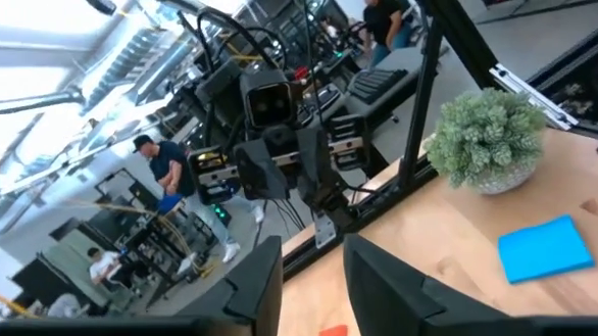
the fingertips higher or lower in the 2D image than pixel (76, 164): lower
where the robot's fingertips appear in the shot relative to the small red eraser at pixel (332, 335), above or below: above
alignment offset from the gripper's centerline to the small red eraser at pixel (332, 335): right by 68 mm; down by 320 mm
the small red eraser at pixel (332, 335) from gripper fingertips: 438 mm
